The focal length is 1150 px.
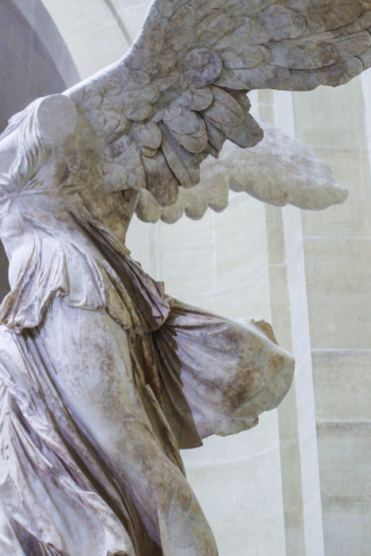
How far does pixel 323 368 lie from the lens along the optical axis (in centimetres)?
491

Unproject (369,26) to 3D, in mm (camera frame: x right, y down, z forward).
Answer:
(515, -703, 3236)

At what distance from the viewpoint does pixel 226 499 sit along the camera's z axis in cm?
504

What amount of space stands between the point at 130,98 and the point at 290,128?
223 centimetres

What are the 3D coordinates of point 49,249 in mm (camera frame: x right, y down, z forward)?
(-357, -75, 3023)

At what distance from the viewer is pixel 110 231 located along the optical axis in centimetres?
319

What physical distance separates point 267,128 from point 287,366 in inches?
40.2

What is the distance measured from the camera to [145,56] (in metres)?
3.20

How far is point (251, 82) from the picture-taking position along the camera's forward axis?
324 cm

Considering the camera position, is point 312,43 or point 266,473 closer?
point 312,43

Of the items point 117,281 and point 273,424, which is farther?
point 273,424

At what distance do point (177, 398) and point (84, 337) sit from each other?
402 mm

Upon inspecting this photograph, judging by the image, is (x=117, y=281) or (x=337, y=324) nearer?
(x=117, y=281)

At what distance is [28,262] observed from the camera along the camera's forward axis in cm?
303

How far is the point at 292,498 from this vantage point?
4.92 m

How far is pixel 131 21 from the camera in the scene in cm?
590

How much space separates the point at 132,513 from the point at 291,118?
9.54ft

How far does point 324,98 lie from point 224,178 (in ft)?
5.91

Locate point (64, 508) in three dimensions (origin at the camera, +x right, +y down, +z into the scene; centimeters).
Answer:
(-30, 56, 279)

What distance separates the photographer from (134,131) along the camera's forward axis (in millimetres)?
3268

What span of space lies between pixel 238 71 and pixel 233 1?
0.19 meters
